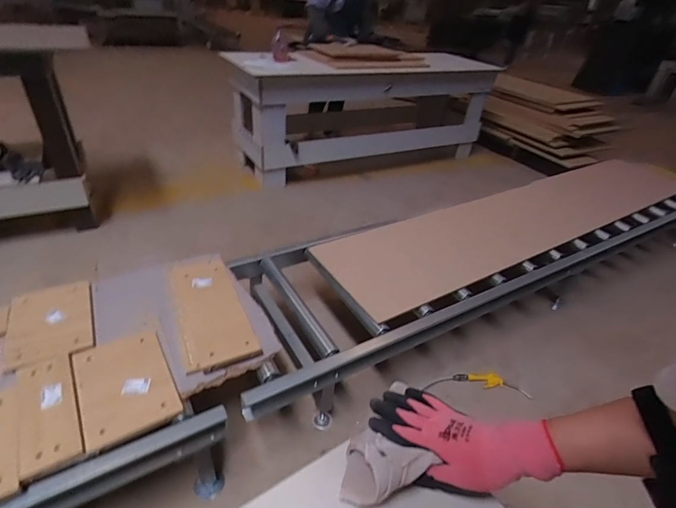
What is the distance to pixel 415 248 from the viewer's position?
2.255m

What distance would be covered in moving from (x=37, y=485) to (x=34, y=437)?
0.101 metres

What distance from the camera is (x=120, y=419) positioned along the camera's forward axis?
0.895 metres

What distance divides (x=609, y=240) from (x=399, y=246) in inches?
40.15

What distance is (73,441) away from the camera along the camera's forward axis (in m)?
0.847

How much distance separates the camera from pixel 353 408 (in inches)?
52.34

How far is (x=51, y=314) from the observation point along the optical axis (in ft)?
3.683

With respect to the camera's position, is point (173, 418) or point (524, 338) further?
point (524, 338)

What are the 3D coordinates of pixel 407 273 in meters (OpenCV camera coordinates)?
(0.415, 0.116, 2.336)

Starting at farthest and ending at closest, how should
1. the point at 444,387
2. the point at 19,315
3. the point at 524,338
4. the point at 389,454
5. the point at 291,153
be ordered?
the point at 291,153 → the point at 524,338 → the point at 444,387 → the point at 19,315 → the point at 389,454

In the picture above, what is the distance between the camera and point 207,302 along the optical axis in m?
1.189

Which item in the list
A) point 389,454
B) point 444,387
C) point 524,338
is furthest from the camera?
point 524,338

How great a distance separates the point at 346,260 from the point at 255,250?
571 millimetres

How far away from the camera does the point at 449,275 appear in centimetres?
234.1

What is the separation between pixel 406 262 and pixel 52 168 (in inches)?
77.84

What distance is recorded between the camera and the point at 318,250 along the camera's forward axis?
6.967 ft

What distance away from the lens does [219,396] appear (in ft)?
3.977

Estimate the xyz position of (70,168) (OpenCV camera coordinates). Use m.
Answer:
(-1.367, -0.439, 1.991)

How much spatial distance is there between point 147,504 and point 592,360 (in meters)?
1.790

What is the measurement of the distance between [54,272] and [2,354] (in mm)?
923

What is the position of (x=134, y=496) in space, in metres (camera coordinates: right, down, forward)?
(-0.559, 0.665, 1.071)

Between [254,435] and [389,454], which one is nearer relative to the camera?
[389,454]

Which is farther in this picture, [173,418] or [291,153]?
[291,153]
